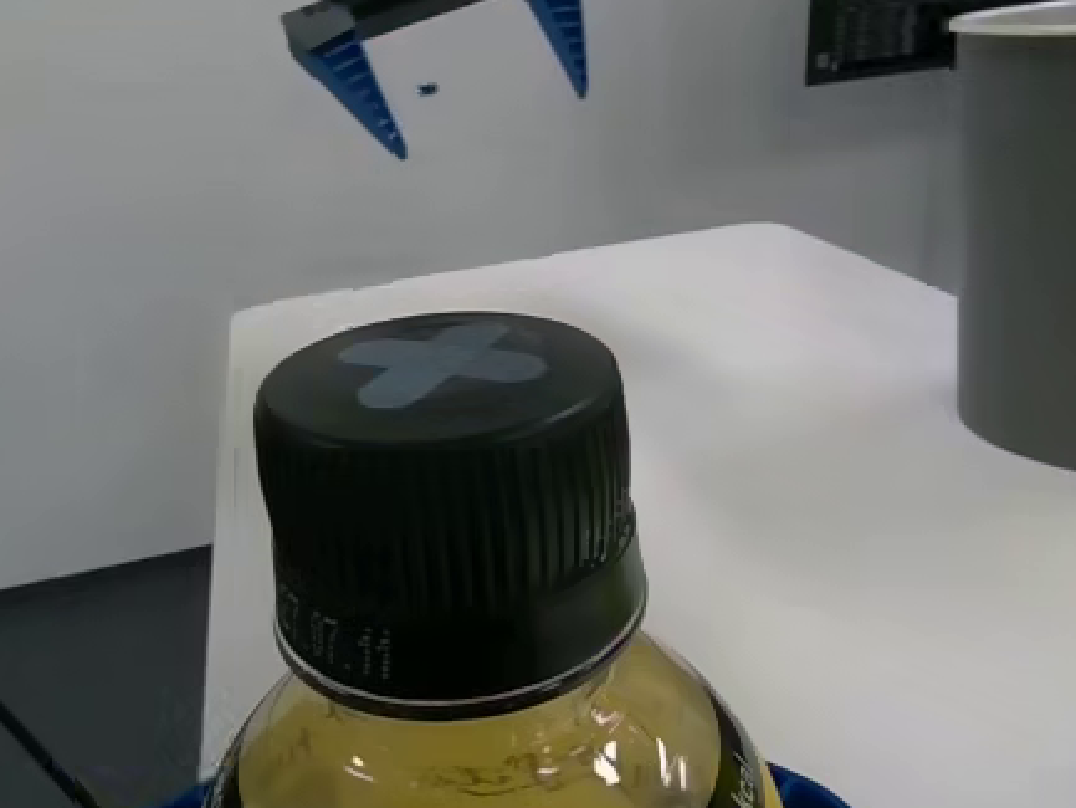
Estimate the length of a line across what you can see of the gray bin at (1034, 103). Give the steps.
True size ≈ 26.7 cm
Opposite edges: (1030, 8), (1030, 456)
Size in the image = 456 - 8 = 448 px
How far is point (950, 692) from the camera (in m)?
0.387
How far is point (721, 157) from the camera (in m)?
1.946
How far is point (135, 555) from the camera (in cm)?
193.1
